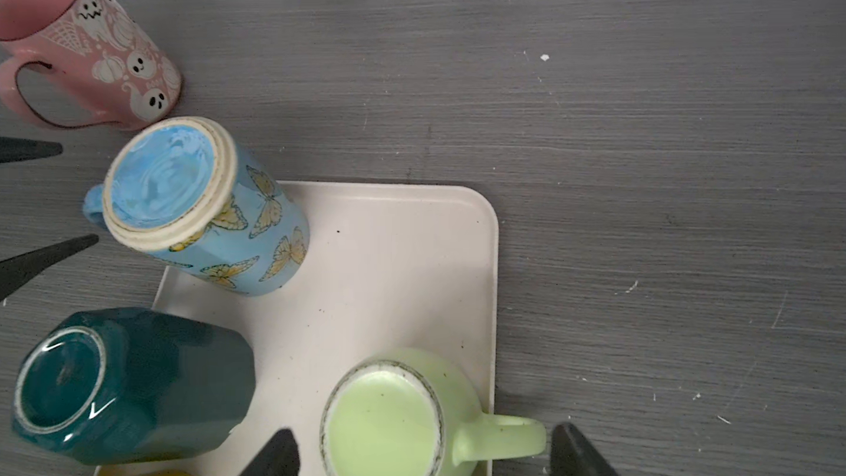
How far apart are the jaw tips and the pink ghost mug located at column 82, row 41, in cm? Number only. 40.4
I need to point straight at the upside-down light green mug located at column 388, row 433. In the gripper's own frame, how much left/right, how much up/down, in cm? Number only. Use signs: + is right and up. -1.6, -7.4
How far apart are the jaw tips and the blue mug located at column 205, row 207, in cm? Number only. 18.7
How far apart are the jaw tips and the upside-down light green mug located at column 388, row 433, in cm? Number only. 9.4
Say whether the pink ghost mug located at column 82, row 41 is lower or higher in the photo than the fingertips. higher
